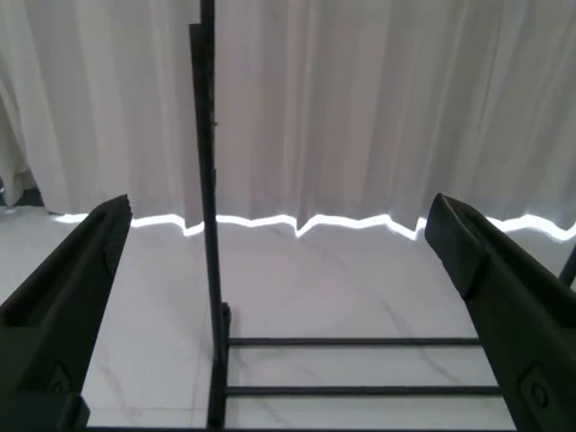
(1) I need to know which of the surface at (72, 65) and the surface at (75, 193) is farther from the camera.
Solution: the surface at (75, 193)
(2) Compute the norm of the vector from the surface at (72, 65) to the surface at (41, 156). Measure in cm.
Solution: 35 cm
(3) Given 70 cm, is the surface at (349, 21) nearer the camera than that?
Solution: no
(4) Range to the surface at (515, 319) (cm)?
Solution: 16 cm
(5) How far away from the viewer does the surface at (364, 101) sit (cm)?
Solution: 133 cm
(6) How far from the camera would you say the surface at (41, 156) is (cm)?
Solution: 133 cm
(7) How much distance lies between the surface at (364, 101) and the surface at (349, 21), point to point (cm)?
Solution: 25 cm
